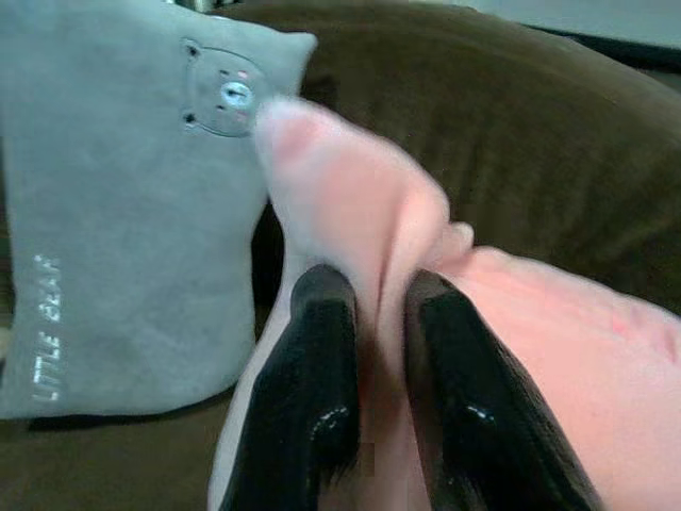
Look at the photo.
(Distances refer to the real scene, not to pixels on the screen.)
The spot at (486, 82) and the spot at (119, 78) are 344 millimetres apart.
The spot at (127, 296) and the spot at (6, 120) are 173 millimetres apart.
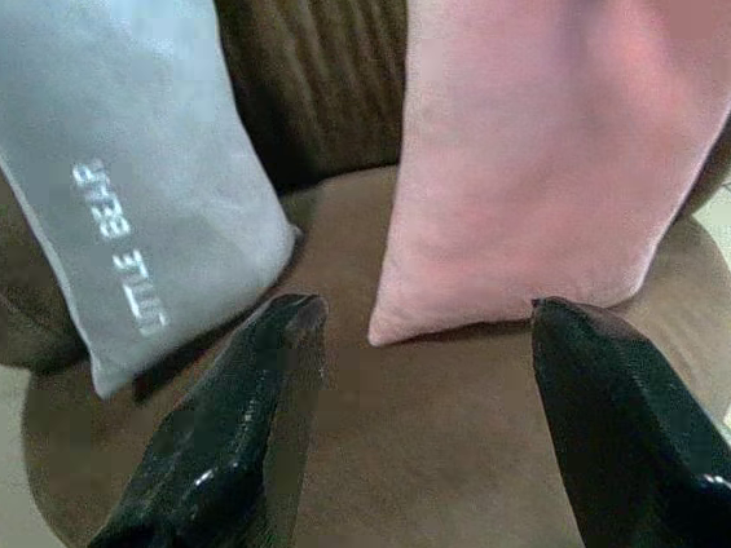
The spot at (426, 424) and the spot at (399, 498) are 63 millimetres apart.
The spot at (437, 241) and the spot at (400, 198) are 46 millimetres apart.
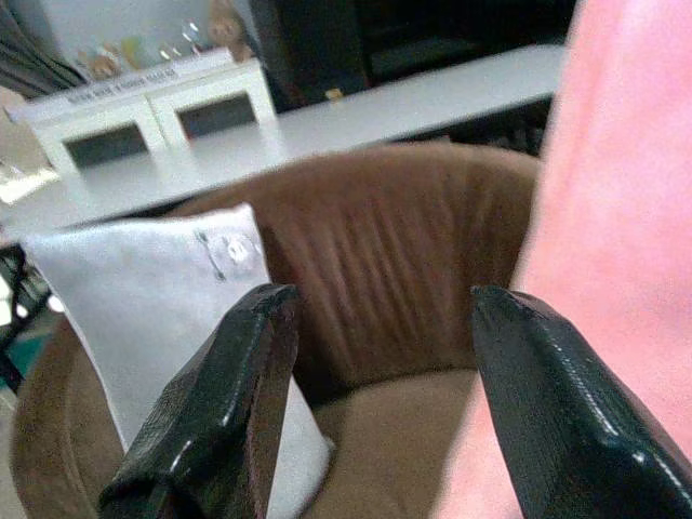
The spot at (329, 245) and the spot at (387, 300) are 127 millimetres apart.
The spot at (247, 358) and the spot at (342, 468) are 592 millimetres apart.
